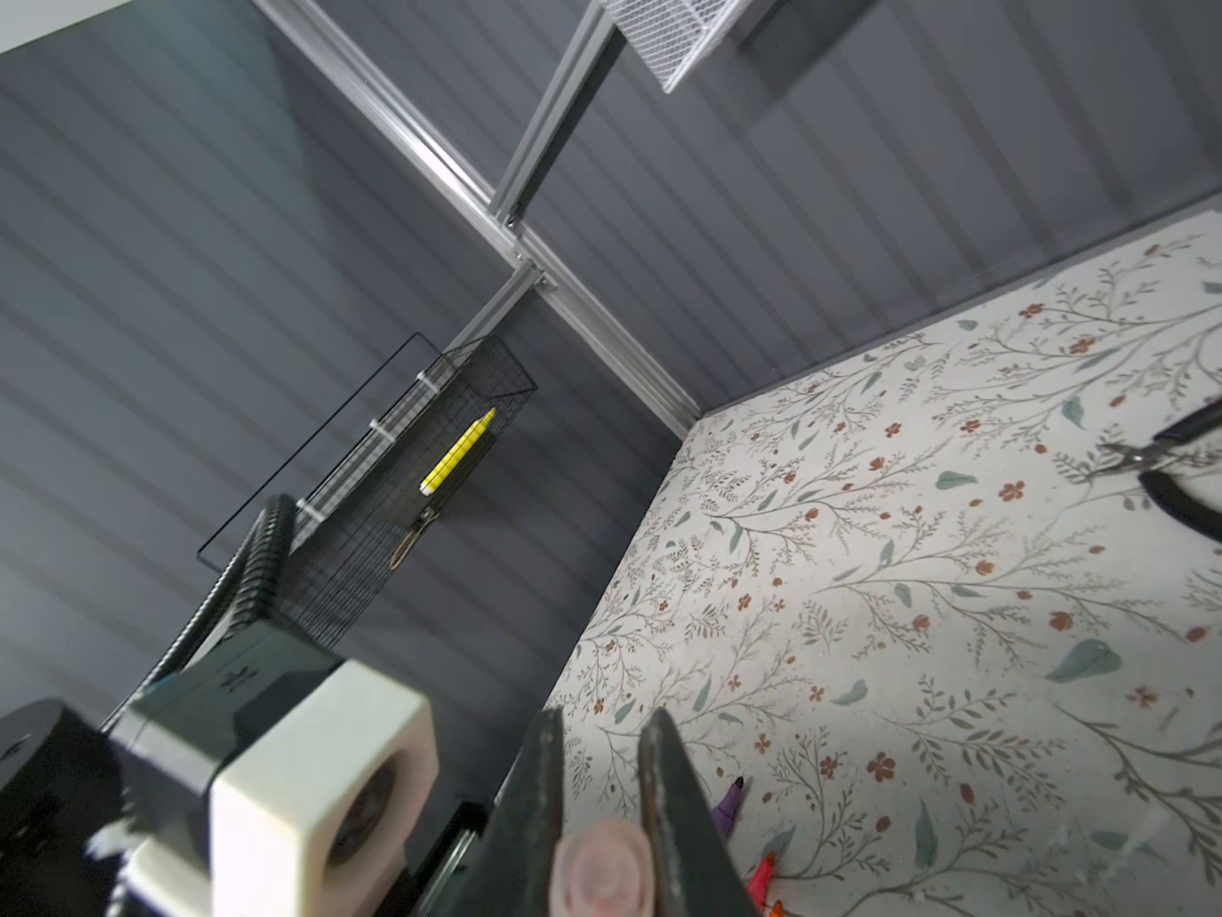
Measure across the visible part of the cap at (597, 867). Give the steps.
True span: about 1.2 cm
Opposite edges: (553, 867), (652, 867)
Span in pixels = 652 - 553 = 99 px
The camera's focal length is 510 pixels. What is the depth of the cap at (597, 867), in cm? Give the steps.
Depth = focal length * true span / span in pixels = 510 * 1.2 / 99 = 6.2 cm
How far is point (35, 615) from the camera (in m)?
0.502
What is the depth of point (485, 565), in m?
0.726
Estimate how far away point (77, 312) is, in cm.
56.4
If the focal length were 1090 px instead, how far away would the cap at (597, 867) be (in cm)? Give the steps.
Depth = focal length * true span / span in pixels = 1090 * 1.2 / 99 = 13.2 cm
